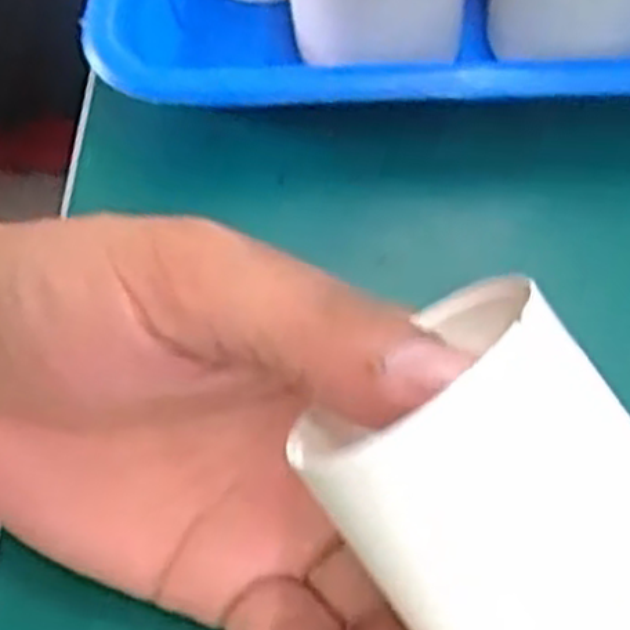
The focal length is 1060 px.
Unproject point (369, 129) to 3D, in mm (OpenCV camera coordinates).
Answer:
(17, -57, 323)

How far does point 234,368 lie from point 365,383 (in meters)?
0.038

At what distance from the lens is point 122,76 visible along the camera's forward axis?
0.290 meters

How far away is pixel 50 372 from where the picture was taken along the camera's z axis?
205 millimetres

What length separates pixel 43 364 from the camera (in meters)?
0.205

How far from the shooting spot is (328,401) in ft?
0.591

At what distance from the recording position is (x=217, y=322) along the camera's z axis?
7.57 inches

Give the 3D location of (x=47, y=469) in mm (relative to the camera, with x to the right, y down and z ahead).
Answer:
(-56, 32, 229)

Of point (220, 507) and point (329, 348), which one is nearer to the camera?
point (329, 348)

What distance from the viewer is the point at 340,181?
329 mm

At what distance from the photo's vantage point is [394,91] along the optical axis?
0.287 meters

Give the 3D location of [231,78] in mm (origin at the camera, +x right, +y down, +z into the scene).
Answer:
(-23, -65, 291)

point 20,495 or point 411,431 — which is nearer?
point 411,431

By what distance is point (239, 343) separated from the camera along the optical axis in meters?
0.191

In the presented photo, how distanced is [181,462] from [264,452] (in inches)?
0.70

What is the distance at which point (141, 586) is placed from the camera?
23.1 cm

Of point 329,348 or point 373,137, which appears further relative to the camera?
point 373,137

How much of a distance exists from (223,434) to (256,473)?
0.011 m

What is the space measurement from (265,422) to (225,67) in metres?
0.113

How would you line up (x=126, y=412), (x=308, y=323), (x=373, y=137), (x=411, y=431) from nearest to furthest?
(x=411, y=431)
(x=308, y=323)
(x=126, y=412)
(x=373, y=137)

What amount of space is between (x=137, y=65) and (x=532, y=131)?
11.6 centimetres

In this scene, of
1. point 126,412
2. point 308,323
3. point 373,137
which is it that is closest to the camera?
point 308,323
